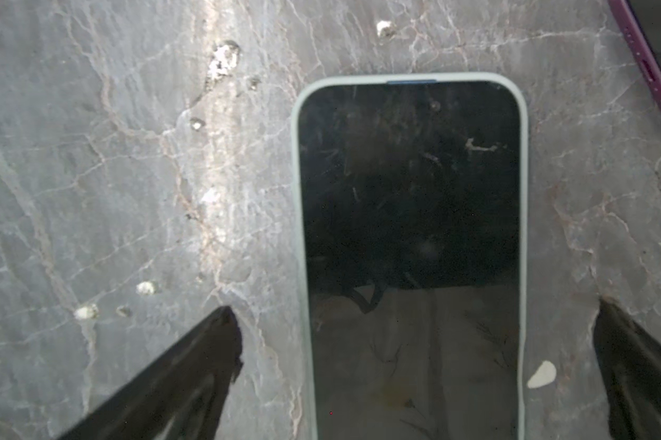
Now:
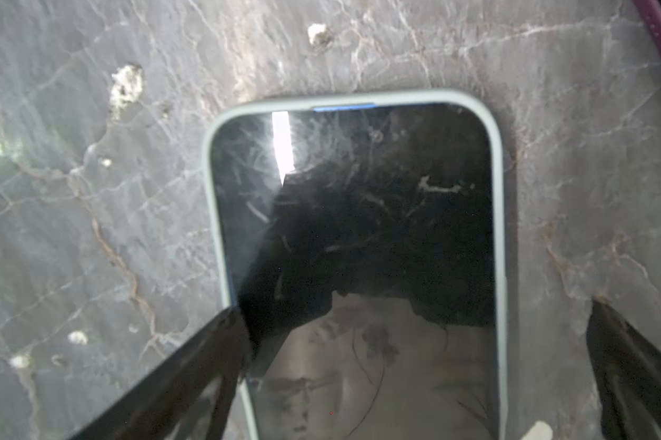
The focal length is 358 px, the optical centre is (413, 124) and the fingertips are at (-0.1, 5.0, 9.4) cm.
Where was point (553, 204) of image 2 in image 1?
[558, 170]
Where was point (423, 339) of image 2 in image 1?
[461, 280]
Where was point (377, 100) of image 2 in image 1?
[438, 77]
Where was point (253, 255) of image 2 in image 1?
[326, 205]
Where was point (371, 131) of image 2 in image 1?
[432, 101]
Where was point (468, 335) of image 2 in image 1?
[497, 277]
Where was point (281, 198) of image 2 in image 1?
[355, 155]
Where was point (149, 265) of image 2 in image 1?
[222, 218]
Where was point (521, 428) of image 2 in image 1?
[531, 367]
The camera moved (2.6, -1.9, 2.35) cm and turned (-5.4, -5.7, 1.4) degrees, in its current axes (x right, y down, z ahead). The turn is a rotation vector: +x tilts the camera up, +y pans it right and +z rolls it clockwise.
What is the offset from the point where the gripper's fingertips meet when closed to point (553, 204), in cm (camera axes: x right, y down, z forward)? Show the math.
In image 1: (558, 170)
Lens distortion: small
Without the rotation = (558, 170) rotated by (5.4, 5.7, -1.4) degrees = (601, 133)
Disparity in y = 133 - 204 = -71 px
Pixels from centre = 133 - 124 = 9 px
Depth = (focal length · move down - pixels from centre · move ahead) / disparity = (358 · (-1.9) - 9 · 2.35) / (-71) = (-680.2 - 21.15) / (-71) = -701.35 / (-71) = 9.9 cm
Right of the camera = (x - centre x) · depth / focal length = (553 - 413) · 9.9 / 358 = 3.9 cm
Down from the camera = (y - centre y) · depth / focal length = (204 - 124) · 9.9 / 358 = 2.2 cm
From the fingertips = (right, down, depth) - fingertips = (3.9, 2.2, 9.9) - (-0.1, 5.0, 9.4) = (4.0, -2.8, 0.5) cm
If I closed now, would that point be between the fingertips? no
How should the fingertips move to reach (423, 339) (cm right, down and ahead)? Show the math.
In image 1: (461, 280)
Lens distortion: small
Without the rotation = (461, 280) rotated by (5.4, 5.7, -1.4) degrees = (499, 242)
Disparity in y = 242 - 339 = -97 px
Pixels from centre = 242 - 124 = 118 px
Depth = (focal length · move down - pixels from centre · move ahead) / disparity = (358 · (-1.9) - 118 · 2.35) / (-97) = (-680.2 - 277.3) / (-97) = -957.5 / (-97) = 9.9 cm
Right of the camera ≈ 0.3 cm
Down from the camera ≈ 5.6 cm
From the fingertips = (right, down, depth) - fingertips = (0.3, 5.6, 9.9) - (-0.1, 5.0, 9.4) = (0.4, 0.6, 0.5) cm
If I closed now, would that point be between the fingertips? yes
